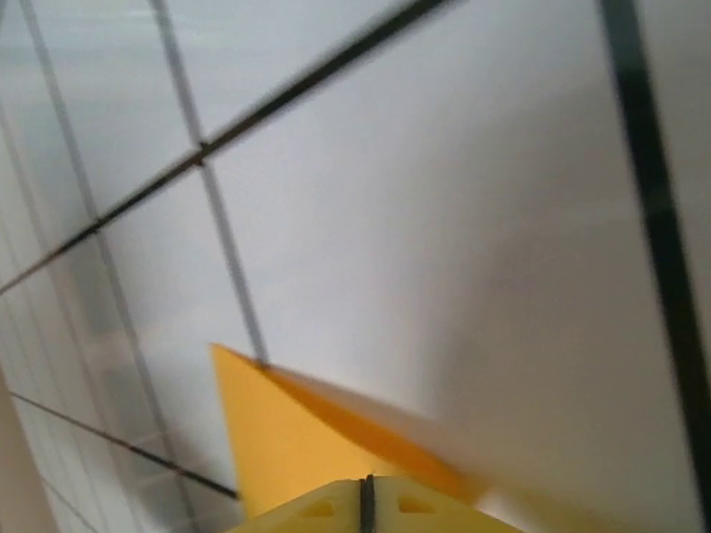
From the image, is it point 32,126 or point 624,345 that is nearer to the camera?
point 624,345

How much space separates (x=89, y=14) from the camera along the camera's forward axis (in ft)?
0.54

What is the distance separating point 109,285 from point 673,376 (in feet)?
0.68

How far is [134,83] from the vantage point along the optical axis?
0.15m

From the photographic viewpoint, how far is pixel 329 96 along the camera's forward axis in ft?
0.32

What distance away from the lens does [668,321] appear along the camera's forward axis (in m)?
0.06

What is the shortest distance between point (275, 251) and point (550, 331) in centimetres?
6.5

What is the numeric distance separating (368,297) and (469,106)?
4.0cm

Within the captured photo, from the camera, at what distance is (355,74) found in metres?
0.09

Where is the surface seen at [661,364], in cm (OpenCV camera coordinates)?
(3.6, 1.1, 6.5)

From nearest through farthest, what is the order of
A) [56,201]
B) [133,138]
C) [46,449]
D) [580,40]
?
[580,40] < [133,138] < [56,201] < [46,449]

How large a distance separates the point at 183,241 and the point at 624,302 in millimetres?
122

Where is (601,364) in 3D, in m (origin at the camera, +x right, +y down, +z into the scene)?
(0.031, 0.012, 0.071)

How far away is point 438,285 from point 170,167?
0.09 m

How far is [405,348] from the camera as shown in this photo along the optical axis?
0.322ft

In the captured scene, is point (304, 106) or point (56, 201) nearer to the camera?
point (304, 106)

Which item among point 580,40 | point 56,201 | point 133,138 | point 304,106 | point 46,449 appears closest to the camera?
point 580,40

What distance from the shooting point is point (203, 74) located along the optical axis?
0.414 ft

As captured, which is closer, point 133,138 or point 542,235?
point 542,235

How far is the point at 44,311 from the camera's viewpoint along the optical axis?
33.8 cm

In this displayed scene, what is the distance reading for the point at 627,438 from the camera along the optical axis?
70 millimetres

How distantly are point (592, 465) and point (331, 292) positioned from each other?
56 millimetres

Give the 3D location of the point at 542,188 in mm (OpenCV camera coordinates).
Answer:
(23, -10, 71)
